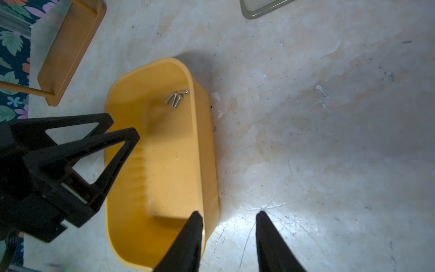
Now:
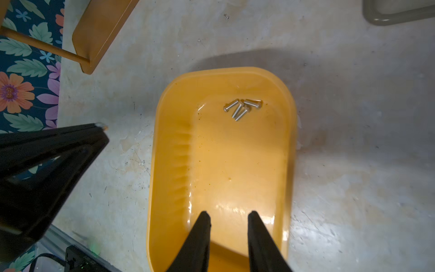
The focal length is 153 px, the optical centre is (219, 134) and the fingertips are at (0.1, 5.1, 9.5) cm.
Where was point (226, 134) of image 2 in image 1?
[169, 121]
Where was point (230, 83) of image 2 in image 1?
[160, 78]
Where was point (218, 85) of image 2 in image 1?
[152, 81]
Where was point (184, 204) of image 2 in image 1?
[145, 192]
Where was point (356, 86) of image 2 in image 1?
[247, 61]
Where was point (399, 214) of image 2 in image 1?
[290, 141]
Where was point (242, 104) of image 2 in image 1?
[176, 94]
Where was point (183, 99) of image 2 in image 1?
[128, 99]
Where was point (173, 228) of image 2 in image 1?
[134, 212]
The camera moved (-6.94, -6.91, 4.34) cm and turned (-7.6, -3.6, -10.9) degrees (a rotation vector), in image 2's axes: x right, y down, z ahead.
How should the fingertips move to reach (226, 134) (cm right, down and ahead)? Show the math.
Same point in image 1: (169, 121)
Lens distortion: small
Without the rotation = (169, 121) rotated by (7.6, 3.6, 10.9) degrees = (184, 92)
Disparity in x = 184 - 226 = -42 px
Pixels from centre = 184 - 219 = -35 px
Depth = (focal length * move right - pixels from centre * move ahead) / disparity = (153 * (-6.94) - (-35) * 4.34) / (-42) = (-1061.82 - (-151.9)) / (-42) = -909.92 / (-42) = 21.7 cm
Right of the camera = (x - centre x) * depth / focal length = (226 - 219) * 21.7 / 153 = 1.0 cm
Down from the camera = (y - centre y) * depth / focal length = (134 - 134) * 21.7 / 153 = 0.0 cm
Offset = (right, down, depth) - fingertips = (1.0, 0.0, 21.7) - (0.1, 5.1, 9.5) = (0.9, -5.1, 12.2) cm
Is that point where the fingertips would close? no
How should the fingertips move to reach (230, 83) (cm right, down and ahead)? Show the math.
Same point in image 1: (160, 78)
Lens distortion: small
Without the rotation = (160, 78) rotated by (7.6, 3.6, 10.9) degrees = (181, 45)
Disparity in x = 181 - 230 = -49 px
Pixels from centre = 181 - 219 = -38 px
Depth = (focal length * move right - pixels from centre * move ahead) / disparity = (153 * (-6.94) - (-38) * 4.34) / (-49) = (-1061.82 - (-164.92)) / (-49) = -896.9 / (-49) = 18.3 cm
Right of the camera ~ 1.2 cm
Down from the camera ~ -5.6 cm
Offset = (right, down, depth) - fingertips = (1.2, -5.6, 18.3) - (0.1, 5.1, 9.5) = (1.1, -10.7, 8.8) cm
Is that point where the fingertips would close? no
